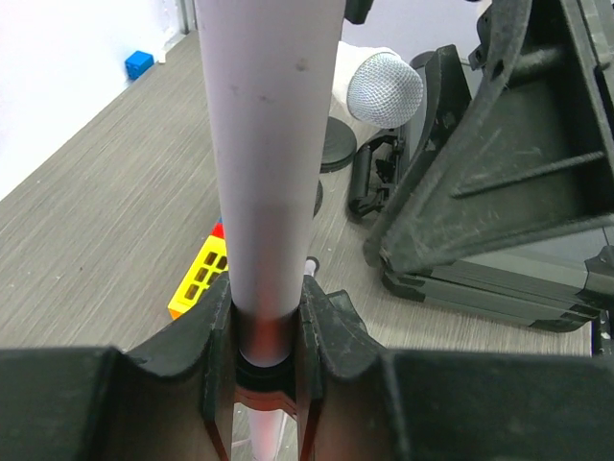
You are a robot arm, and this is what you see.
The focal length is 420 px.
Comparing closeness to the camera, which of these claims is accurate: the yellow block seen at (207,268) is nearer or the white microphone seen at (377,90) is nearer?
the white microphone is nearer
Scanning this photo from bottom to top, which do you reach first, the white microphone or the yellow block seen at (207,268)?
the yellow block
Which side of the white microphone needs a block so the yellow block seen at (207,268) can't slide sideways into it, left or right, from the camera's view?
left
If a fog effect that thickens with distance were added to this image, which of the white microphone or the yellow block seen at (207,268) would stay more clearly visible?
the white microphone
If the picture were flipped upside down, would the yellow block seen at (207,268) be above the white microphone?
yes
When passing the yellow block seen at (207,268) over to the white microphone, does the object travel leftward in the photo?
no
